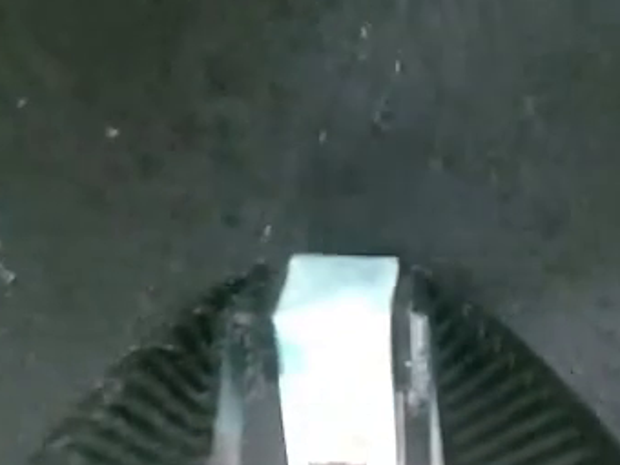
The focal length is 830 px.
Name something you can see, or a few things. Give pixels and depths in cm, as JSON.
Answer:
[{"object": "white glue stick", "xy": [340, 436], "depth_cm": 12.3}]

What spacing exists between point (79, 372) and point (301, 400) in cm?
5.5

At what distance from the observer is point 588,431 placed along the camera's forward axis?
9.4 centimetres

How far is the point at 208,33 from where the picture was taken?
109 mm

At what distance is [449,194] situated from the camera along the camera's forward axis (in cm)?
11.8

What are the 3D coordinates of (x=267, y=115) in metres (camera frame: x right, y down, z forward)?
(-0.006, -0.016, 0.115)

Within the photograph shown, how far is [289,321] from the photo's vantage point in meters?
0.115

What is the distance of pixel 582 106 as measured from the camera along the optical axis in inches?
4.14

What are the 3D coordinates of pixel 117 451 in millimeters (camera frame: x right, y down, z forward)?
(-21, 24, 96)

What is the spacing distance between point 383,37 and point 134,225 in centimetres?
5.2

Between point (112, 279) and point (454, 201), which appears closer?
point (454, 201)

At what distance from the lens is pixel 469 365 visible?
10.8 cm

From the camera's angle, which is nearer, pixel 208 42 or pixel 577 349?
pixel 208 42

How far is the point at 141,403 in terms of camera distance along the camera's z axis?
102 mm

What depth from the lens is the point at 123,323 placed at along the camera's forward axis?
0.148 m

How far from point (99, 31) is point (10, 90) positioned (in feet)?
0.059
